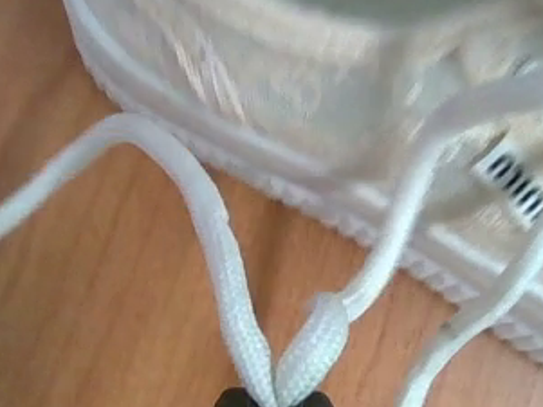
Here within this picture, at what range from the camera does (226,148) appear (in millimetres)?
151

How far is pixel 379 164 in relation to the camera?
129 mm

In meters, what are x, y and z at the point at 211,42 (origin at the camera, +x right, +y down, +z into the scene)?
(-0.010, -0.028, 0.121)

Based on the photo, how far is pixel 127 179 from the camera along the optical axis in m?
0.181

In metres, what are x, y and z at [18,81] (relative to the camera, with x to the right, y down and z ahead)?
(-0.065, -0.032, 0.182)

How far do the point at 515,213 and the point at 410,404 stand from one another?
66 millimetres

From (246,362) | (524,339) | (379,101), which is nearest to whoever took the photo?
(246,362)

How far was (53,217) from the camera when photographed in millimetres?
180

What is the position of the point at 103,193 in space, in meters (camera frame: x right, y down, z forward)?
(-0.043, -0.003, 0.180)

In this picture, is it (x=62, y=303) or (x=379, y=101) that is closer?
(x=379, y=101)

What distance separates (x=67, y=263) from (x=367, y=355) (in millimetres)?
79

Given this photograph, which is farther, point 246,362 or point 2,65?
point 2,65

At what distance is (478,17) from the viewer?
11.6 cm

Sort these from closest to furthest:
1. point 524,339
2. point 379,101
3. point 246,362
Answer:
point 246,362 → point 379,101 → point 524,339

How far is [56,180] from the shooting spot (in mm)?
177

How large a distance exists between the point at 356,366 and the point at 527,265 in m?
0.068

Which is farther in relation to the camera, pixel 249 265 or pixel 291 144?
pixel 249 265

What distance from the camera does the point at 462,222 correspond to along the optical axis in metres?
0.133

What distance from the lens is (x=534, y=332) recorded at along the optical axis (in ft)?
0.517

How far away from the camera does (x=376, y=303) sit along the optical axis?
180mm

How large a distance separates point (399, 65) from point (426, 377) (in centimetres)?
8.7

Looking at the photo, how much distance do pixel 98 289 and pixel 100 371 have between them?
0.021 meters

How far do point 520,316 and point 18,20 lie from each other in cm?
14.3
